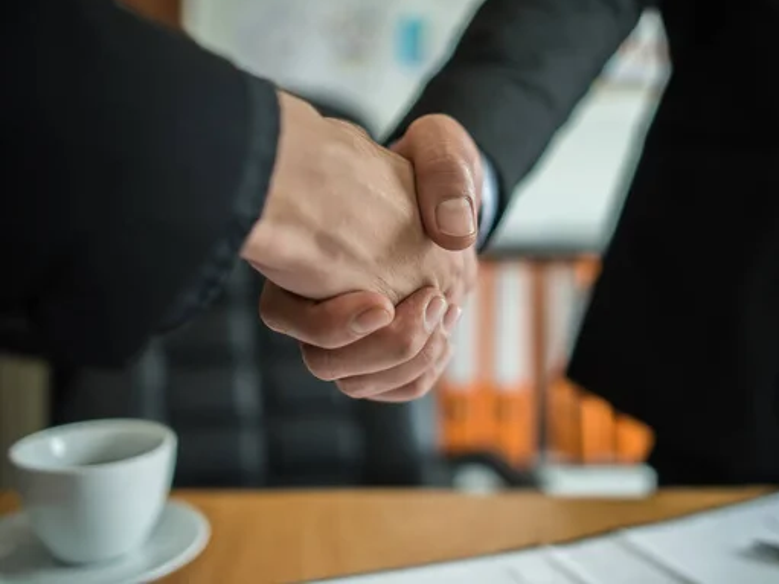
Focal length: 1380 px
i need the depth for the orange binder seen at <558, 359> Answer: The camera sees the orange binder seen at <558, 359> at a depth of 79.2 inches.
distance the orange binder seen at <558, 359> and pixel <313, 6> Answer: The orange binder seen at <558, 359> and pixel <313, 6> sit about 24.2 inches from each other.
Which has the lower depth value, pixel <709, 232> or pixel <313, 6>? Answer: Comparing pixel <709, 232> and pixel <313, 6>, the smaller distance from the camera belongs to pixel <709, 232>.
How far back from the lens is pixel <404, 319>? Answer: Pixel <404, 319> is at a depth of 36.3 inches.
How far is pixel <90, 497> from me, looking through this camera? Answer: The picture puts pixel <90, 497> at a depth of 34.9 inches.
